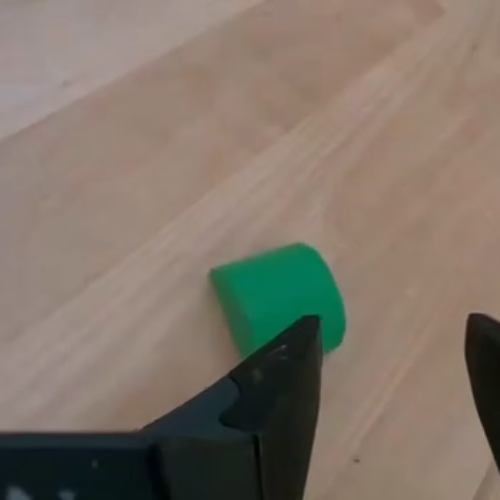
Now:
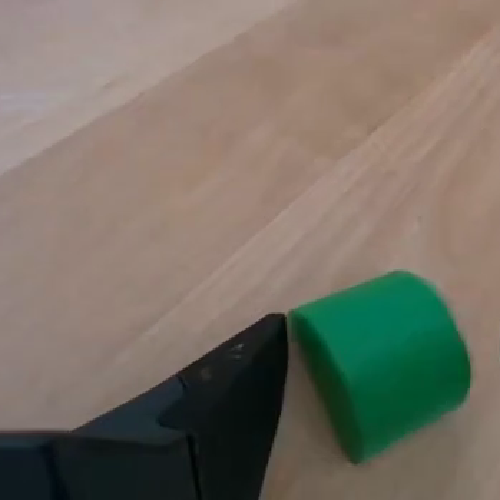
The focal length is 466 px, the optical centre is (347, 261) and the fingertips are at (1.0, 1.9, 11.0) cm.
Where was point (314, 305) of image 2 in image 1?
[229, 267]
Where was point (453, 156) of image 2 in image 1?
[354, 154]
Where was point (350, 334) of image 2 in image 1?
[254, 288]
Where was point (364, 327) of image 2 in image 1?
[265, 283]
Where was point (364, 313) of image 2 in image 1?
[266, 273]
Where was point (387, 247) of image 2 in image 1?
[293, 223]
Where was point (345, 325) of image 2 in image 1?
[254, 284]
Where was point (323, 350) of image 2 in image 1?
[234, 299]
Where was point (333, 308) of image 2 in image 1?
[244, 270]
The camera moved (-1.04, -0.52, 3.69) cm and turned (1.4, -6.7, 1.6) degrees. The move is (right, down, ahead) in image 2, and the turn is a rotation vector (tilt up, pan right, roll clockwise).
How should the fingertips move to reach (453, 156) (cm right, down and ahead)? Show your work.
Match in image 1: (354, 154)
Lens distortion: small
Without the rotation = (354, 154) rotated by (-1.4, 6.7, -1.6) degrees = (406, 164)
Disparity in x = 406 − 453 = -47 px
Pixels from centre = 406 − 347 = 59 px
Depth = (focal length × move right − pixels from centre × move ahead) / disparity = (466 × (-1.04) − 59 × 3.69) / (-47) = (-484.64 − 217.71) / (-47) = -702.35 / (-47) = 14.9 cm
Right of the camera = (x − centre x) × depth / focal length = (453 − 347) × 14.9 / 466 = 3.4 cm
Down from the camera = (y − centre y) × depth / focal length = (156 − 261) × 14.9 / 466 = -3.4 cm
From the fingertips = (right, down, depth) − fingertips = (3.4, -3.4, 14.9) − (1.0, 1.9, 11.0) = (2.4, -5.3, 3.9) cm
Between the fingers? no
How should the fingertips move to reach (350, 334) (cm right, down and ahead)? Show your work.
Match in image 1: (254, 288)
Lens distortion: small
Without the rotation = (254, 288) rotated by (-1.4, 6.7, -1.6) degrees = (310, 301)
Disparity in x = 310 − 350 = -40 px
Pixels from centre = 310 − 347 = -37 px
Depth = (focal length × move right − pixels from centre × move ahead) / disparity = (466 × (-1.04) − (-37) × 3.69) / (-40) = (-484.64 − (-136.53)) / (-40) = -348.11 / (-40) = 8.7 cm
Right of the camera = (x − centre x) × depth / focal length = (350 − 347) × 8.7 / 466 = 0.1 cm
Down from the camera = (y − centre y) × depth / focal length = (334 − 261) × 8.7 / 466 = 1.4 cm
From the fingertips = (right, down, depth) − fingertips = (0.1, 1.4, 8.7) − (1.0, 1.9, 11.0) = (-0.9, -0.5, -2.3) cm
Between the fingers? maybe
